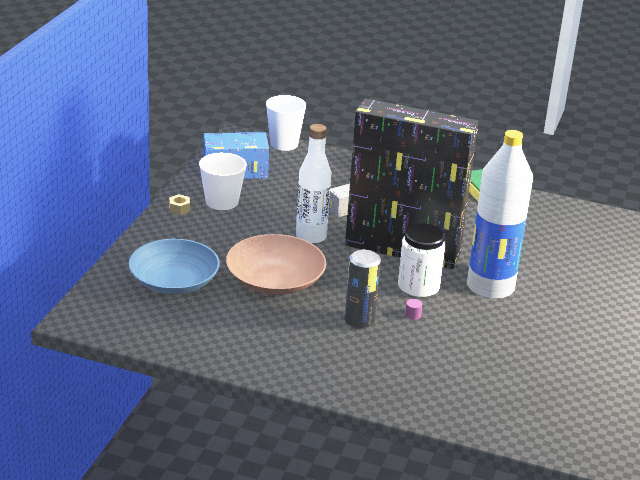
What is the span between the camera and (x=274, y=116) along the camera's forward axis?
9.037 ft

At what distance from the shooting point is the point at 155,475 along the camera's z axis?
3.086 meters

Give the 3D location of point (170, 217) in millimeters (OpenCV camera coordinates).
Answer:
(-290, -44, 2544)

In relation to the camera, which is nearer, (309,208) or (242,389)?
(242,389)

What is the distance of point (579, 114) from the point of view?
15.928ft

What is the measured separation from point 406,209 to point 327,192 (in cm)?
15.4

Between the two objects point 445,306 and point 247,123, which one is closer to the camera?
point 445,306

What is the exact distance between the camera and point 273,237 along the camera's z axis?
2.433m

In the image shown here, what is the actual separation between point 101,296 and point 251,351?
304 mm

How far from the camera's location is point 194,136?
14.874 feet

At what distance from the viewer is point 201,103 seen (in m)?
4.752

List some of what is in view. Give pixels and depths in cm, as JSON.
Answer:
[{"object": "nut", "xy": [179, 204], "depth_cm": 254.7}, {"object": "can", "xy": [362, 289], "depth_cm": 221.9}]

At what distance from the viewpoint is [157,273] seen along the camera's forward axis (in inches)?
93.29

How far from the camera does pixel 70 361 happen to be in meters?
2.856

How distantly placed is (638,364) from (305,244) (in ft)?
2.076

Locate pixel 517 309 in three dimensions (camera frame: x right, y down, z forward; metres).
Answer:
(0.353, 0.124, 2.346)

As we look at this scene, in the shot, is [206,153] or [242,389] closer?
[242,389]

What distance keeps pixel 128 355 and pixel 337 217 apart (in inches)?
23.24
